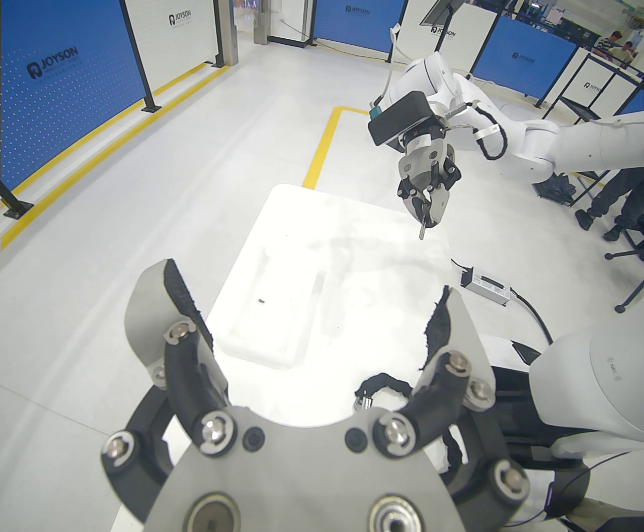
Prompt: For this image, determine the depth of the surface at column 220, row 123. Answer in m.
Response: 2.23 metres

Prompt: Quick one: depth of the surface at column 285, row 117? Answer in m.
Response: 2.42 metres

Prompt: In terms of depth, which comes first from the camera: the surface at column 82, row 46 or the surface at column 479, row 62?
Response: the surface at column 82, row 46

